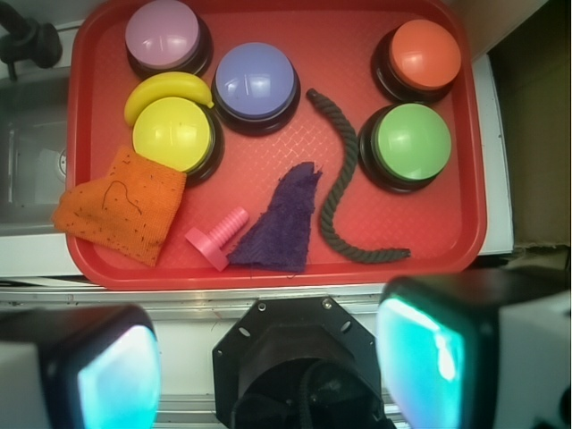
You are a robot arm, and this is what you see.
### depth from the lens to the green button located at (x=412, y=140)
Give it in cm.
The depth is 26 cm.

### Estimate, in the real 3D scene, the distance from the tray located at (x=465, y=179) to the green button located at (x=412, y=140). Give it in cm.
Straight line: 8 cm.

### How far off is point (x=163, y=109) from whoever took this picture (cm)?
Somewhere near 26 cm.

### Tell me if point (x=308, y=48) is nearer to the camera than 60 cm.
yes

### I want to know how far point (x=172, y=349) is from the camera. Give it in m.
Somewhere near 0.29 m.

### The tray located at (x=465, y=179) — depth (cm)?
Looks like 29 cm.

